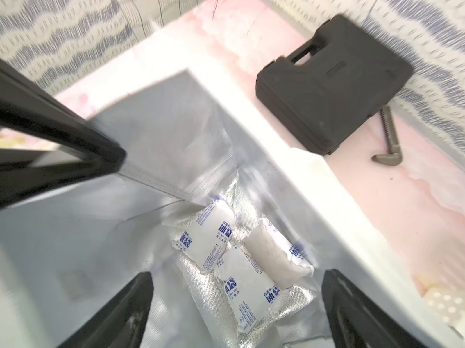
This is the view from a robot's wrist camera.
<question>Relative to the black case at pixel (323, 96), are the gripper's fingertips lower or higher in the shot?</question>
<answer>lower</answer>
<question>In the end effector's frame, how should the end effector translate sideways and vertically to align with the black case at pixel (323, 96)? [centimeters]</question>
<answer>14.9 centimetres right, 4.4 centimetres up</answer>
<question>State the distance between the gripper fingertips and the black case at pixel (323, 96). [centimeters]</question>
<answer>33.5 centimetres</answer>
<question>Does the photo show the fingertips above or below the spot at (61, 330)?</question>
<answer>above</answer>
